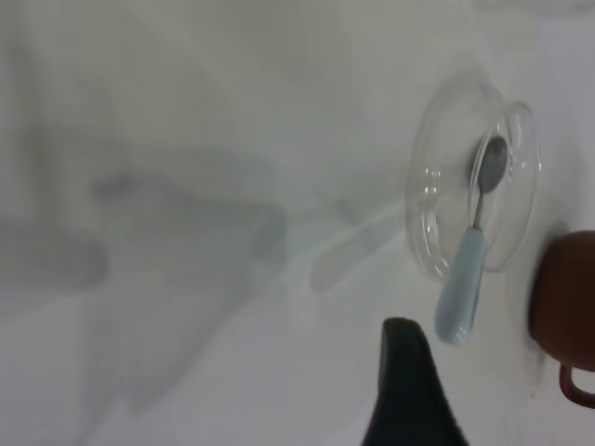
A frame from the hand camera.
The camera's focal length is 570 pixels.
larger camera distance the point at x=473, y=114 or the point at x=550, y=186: the point at x=550, y=186
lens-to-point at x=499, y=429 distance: 36.8 centimeters
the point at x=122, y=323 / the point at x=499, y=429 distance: 30.4 centimeters
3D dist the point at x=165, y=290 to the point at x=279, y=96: 6.4 centimeters
